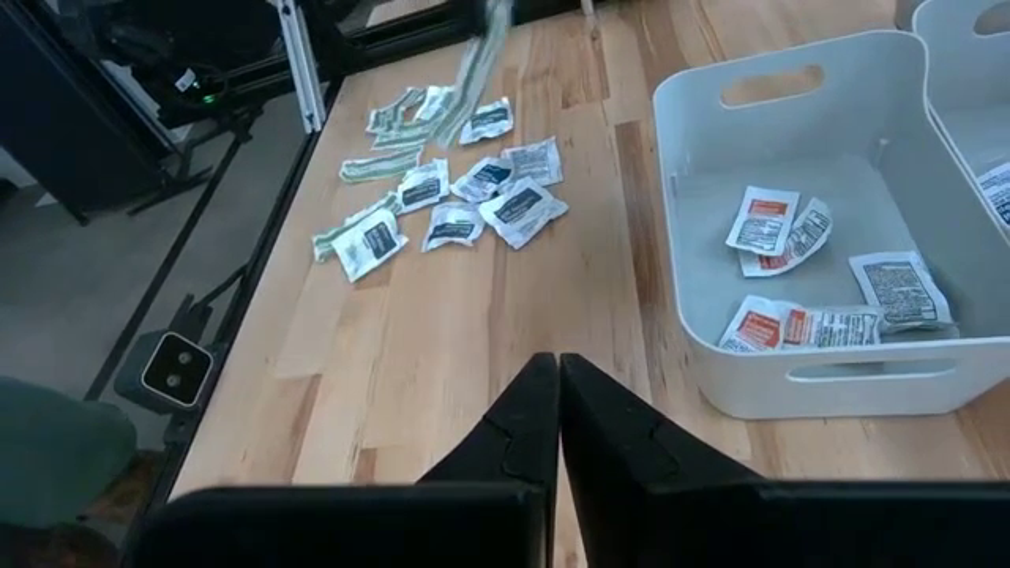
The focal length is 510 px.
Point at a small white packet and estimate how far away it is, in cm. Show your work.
Position in the image: (534, 158)
Endpoints: (515, 170), (558, 159)
Size in pixels = √((558 − 515)² + (170 − 159)²) = 44 px
True size ≈ 3.6 cm
Depth = focal length × true size ÷ size in pixels = 510 × 3.6 ÷ 44 = 41.7 cm
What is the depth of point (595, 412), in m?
0.076
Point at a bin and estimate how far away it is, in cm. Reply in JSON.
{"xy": [843, 142], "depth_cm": 32.4}
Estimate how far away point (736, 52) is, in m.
0.433
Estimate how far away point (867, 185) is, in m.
0.312
